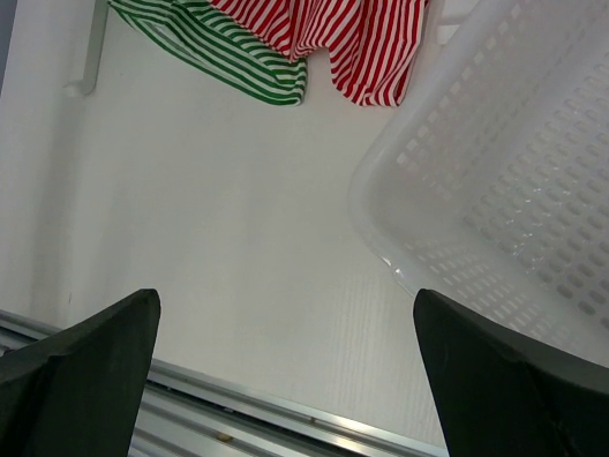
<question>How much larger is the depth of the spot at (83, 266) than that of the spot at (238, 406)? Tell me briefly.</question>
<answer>Roughly 5.7 inches farther from the camera.</answer>
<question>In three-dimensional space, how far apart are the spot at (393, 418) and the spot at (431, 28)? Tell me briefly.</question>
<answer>Just about 12.5 inches.</answer>
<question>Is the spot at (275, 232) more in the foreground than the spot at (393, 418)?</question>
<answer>Nope.</answer>
